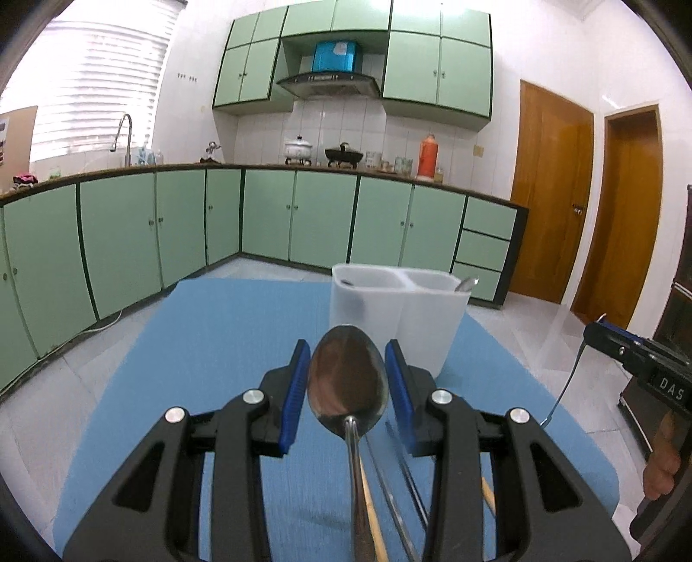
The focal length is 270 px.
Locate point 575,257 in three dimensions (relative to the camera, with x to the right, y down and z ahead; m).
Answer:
(2.242, -0.261, 1.902)

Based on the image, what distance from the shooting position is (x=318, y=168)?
173.7 centimetres

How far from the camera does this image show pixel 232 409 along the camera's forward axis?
0.07 meters

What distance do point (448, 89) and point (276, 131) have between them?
1.62m

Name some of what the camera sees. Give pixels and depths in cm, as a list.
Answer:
- blue mat [224,346]: 31.6 cm
- white two-compartment utensil holder [398,310]: 25.8 cm
- large steel spoon [346,380]: 10.4 cm

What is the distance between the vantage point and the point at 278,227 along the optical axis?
6.468 ft

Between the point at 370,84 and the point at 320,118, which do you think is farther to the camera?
the point at 320,118

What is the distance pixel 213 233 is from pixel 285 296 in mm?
1569

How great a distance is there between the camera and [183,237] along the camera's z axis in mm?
1419

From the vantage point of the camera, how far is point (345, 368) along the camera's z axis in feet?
0.35

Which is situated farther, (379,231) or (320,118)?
(320,118)

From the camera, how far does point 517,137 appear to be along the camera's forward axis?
1706 millimetres

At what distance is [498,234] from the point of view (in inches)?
61.95

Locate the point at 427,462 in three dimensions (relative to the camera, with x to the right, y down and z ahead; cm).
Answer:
(7.3, 16.2, 19.5)

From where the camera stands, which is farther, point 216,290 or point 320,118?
point 320,118

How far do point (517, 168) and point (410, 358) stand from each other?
233.5cm

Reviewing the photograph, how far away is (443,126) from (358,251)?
1322 mm

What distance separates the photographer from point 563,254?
193.8cm
